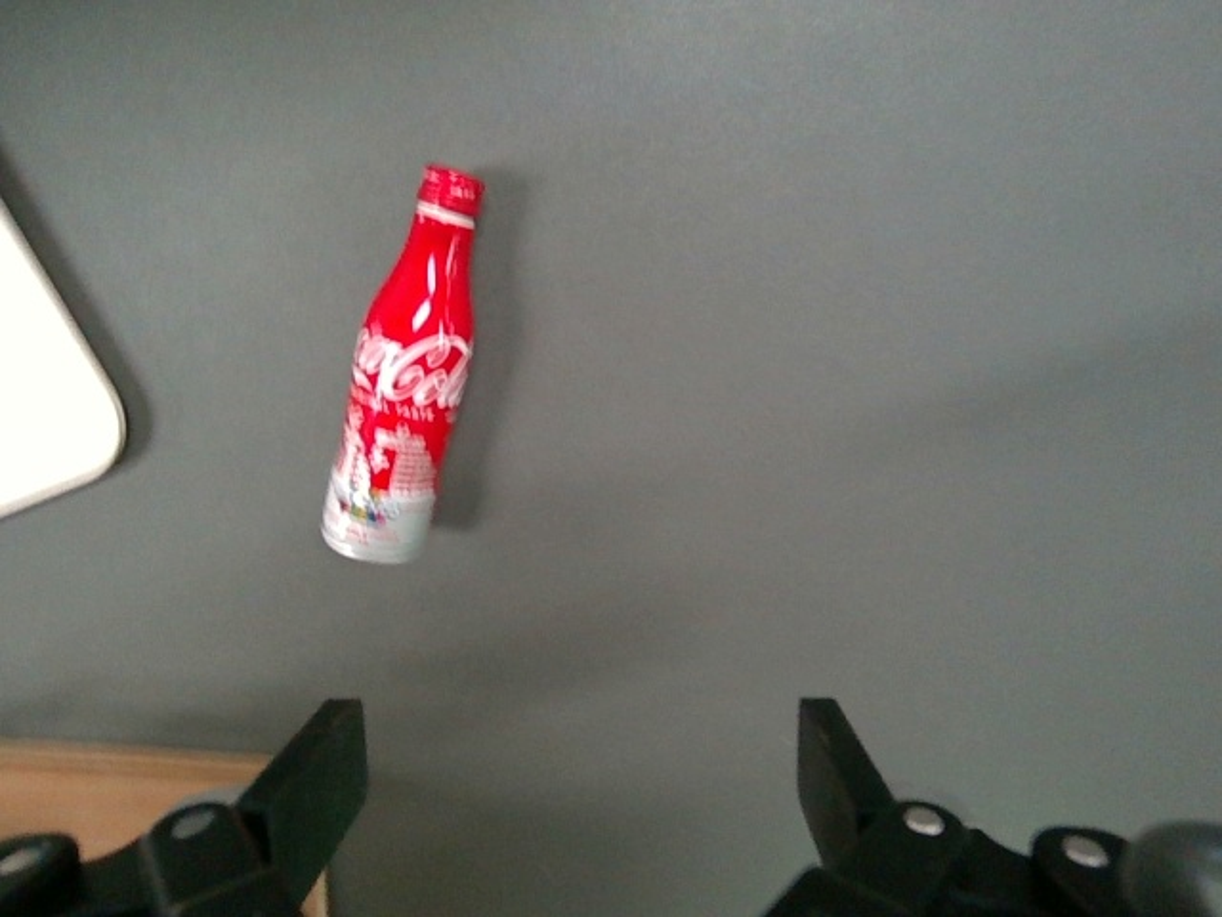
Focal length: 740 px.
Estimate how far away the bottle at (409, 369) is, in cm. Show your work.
Real span ≈ 18.3 cm
Edge pixels: (371, 560), (450, 168)
Span in the image = √((450 - 371)² + (560 - 168)²) = 400 px
Depth = focal length × real span / span in the image = 740 × 18.3 / 400 = 33.9 cm
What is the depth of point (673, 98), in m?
0.345
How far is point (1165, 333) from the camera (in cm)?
37.6
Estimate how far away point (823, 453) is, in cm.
39.1
